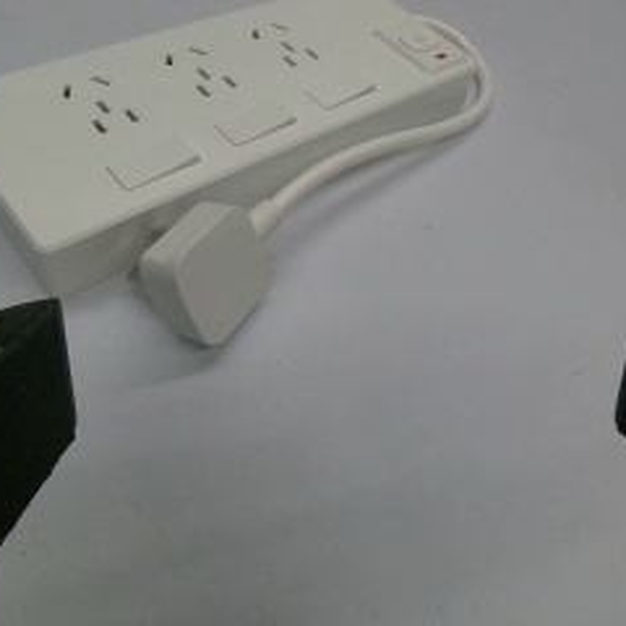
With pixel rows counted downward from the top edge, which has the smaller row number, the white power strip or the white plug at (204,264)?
the white power strip

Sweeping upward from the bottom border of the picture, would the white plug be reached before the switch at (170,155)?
yes

